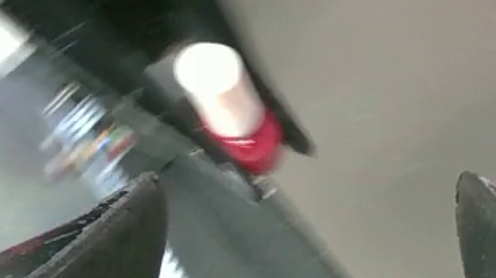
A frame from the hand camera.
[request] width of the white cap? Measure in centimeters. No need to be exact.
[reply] Looks like 2 cm.
